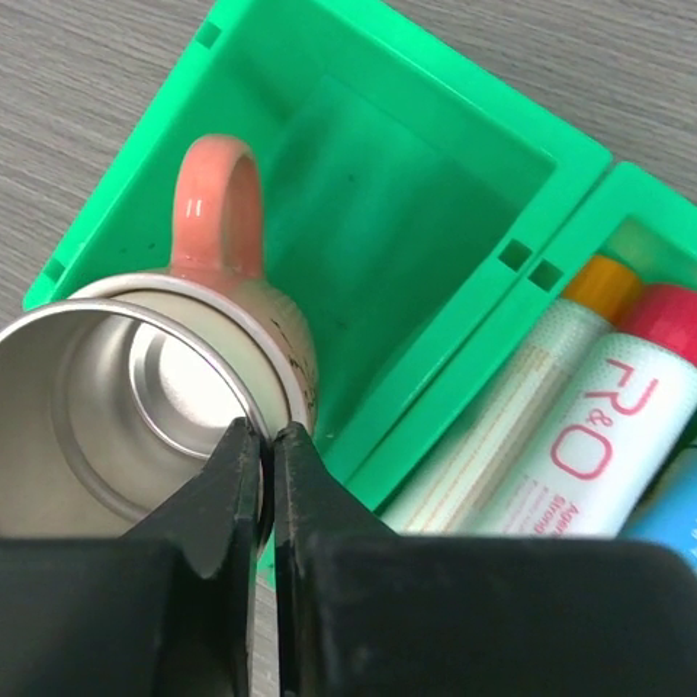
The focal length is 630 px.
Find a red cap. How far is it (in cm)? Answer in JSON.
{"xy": [680, 320], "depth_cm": 17.6}
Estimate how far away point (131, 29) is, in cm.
28.1
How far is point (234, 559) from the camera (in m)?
0.070
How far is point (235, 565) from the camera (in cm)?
6.7
